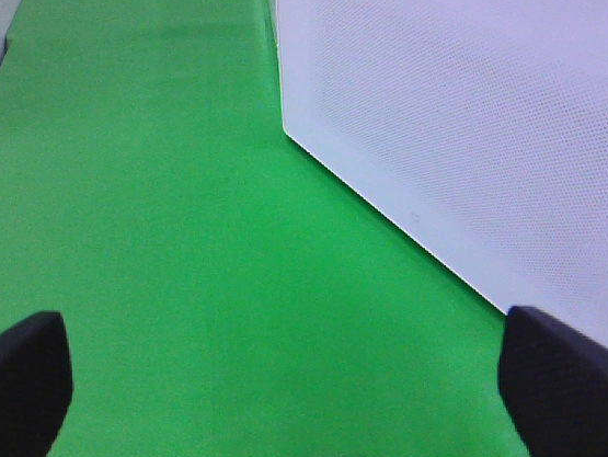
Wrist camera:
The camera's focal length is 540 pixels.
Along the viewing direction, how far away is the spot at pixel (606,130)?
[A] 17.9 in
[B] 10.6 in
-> [B] 10.6 in
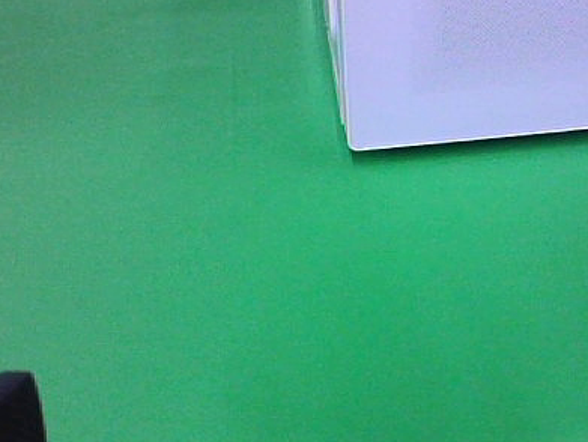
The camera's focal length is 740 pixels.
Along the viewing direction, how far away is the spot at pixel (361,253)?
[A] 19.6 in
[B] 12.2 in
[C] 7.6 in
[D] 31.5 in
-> [A] 19.6 in
